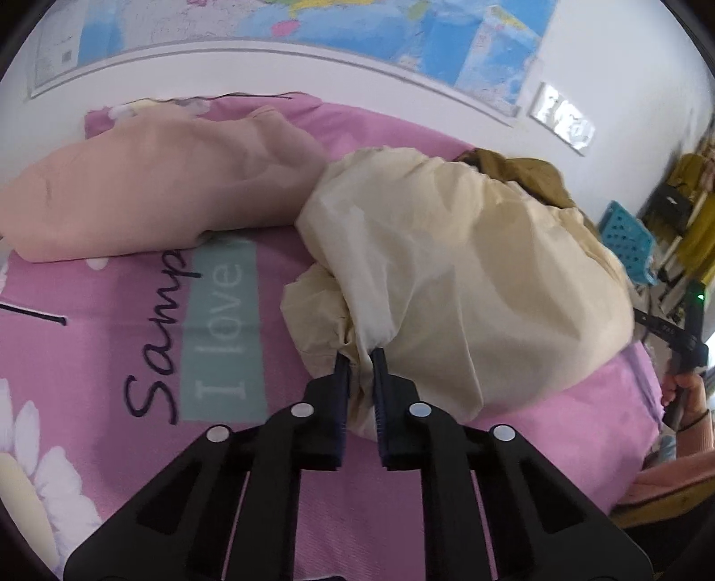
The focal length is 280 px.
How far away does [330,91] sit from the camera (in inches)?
12.76

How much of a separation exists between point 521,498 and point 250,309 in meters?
0.170

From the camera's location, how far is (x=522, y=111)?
376mm

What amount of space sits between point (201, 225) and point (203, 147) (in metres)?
0.071

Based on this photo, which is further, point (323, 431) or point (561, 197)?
point (561, 197)

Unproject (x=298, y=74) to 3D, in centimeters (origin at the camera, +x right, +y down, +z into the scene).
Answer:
(-8.3, -30.1, 29.3)

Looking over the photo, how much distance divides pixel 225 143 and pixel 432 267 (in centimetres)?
18.8

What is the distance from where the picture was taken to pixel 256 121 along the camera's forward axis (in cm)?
24.4

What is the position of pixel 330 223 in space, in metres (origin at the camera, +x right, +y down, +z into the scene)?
(-0.015, -0.036, 0.148)

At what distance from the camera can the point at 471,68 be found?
311 millimetres

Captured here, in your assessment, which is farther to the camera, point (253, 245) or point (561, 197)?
point (561, 197)

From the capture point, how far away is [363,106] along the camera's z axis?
0.352 meters

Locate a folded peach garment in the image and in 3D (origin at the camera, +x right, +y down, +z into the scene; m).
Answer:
[148,192], at (-0.142, -0.065, 0.138)

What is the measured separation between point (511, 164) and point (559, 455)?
0.426 metres

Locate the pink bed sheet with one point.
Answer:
(112, 358)

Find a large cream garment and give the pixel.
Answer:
[469,277]

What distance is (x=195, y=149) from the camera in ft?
0.557

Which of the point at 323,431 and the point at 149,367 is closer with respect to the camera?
the point at 323,431

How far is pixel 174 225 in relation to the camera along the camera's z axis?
15.6cm

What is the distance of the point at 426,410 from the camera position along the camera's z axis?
0.077m
